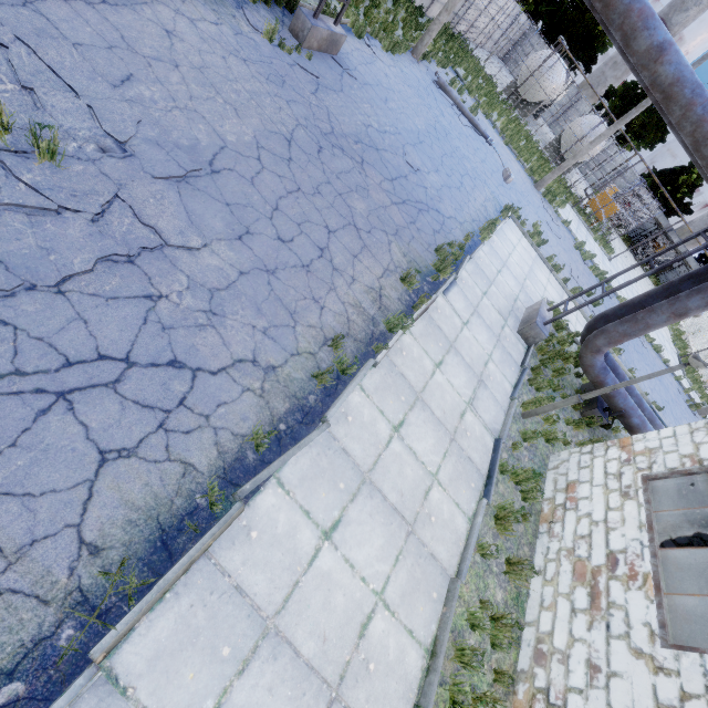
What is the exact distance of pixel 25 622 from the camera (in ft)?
8.47

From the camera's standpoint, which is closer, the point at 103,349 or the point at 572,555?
the point at 103,349

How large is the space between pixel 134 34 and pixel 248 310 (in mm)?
5193

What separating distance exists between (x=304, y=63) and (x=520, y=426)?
1052cm

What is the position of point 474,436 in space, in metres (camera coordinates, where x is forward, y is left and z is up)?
(6.88, -2.33, -1.60)

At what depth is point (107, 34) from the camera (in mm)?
5465

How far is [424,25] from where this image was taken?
1942cm

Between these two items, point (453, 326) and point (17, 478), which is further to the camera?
point (453, 326)

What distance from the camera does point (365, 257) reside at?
719 cm

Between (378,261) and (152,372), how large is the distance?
498cm

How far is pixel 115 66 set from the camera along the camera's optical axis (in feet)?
17.4

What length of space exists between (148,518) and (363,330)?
4.07 meters

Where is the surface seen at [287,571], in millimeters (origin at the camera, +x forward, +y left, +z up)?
(3803, 719, -2335)

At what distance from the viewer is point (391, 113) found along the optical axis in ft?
37.8

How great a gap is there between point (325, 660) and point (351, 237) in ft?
21.5

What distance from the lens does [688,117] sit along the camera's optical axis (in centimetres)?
668

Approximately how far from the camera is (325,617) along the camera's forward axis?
12.6 ft

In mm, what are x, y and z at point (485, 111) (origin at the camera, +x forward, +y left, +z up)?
(20391, -7551, 13987)

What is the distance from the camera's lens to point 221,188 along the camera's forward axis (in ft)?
18.3

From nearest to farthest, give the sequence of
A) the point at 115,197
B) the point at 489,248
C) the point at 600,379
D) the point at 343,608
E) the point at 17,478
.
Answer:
the point at 17,478, the point at 343,608, the point at 115,197, the point at 600,379, the point at 489,248

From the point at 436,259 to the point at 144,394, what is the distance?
7.47 metres

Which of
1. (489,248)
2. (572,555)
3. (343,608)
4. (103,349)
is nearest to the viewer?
(103,349)

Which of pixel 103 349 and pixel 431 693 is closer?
pixel 103 349
